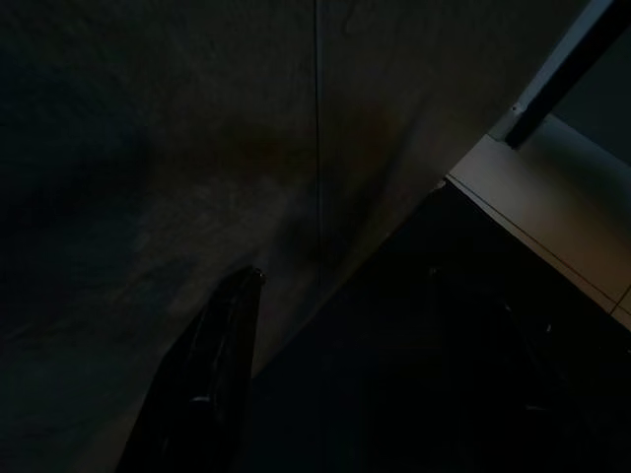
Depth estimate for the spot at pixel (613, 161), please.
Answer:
0.868 m.
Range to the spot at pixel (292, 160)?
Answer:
0.237 m.
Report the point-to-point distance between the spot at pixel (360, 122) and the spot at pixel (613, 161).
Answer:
0.868 m.
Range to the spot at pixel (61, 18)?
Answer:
0.089 m.
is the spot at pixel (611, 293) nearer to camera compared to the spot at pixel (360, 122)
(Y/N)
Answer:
N.
